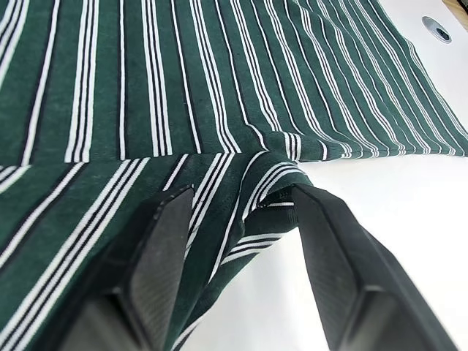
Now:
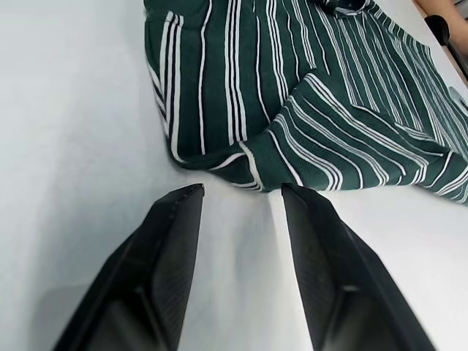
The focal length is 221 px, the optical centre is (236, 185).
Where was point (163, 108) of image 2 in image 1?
moved
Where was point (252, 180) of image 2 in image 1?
moved
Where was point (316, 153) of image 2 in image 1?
moved
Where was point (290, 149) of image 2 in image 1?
moved
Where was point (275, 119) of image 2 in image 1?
moved
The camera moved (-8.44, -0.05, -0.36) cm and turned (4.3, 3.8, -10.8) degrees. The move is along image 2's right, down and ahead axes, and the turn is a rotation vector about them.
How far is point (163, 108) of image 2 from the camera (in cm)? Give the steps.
In image 1: it moved, so can't triangulate
Depth by eye ~ 11.9 cm
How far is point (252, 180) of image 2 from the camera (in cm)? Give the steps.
In image 1: it moved, so can't triangulate
Depth by eye ~ 11.5 cm
